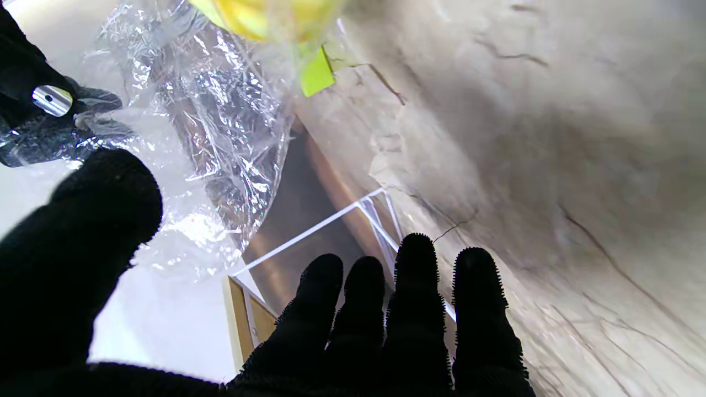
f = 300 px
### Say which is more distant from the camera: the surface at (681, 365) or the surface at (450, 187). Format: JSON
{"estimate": "surface at (450, 187)"}

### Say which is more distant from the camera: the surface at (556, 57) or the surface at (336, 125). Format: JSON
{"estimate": "surface at (336, 125)"}

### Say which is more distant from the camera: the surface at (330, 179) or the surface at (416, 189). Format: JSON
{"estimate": "surface at (330, 179)"}

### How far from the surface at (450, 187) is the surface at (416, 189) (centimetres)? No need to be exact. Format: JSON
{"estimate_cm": 5}

